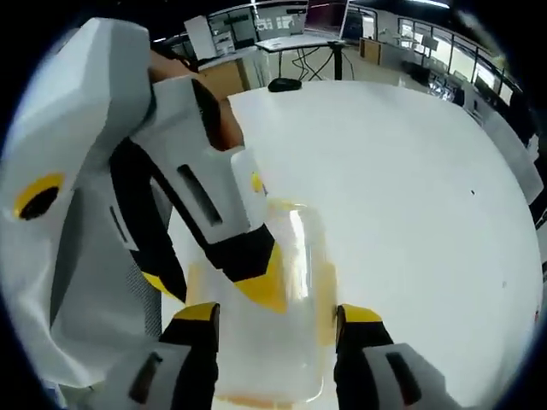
Along the camera's viewing axis, pixel x=279, y=292 is 91 mm out.
Along the camera's viewing axis, pixel x=294, y=363 is 149 mm out.
Along the camera's viewing axis, pixel x=254, y=144 is 320 mm out.
Along the camera's viewing axis, pixel x=391, y=168 is 248 mm out.
Along the camera's viewing axis, pixel x=356, y=337 is 61 mm out.
Along the camera's viewing axis, pixel x=402, y=162 is 251 mm out.
In camera coordinates, pixel x=378, y=284 has a depth of 175 mm.
distance from pixel x=254, y=144 to pixel x=356, y=337 is roughly 330 mm
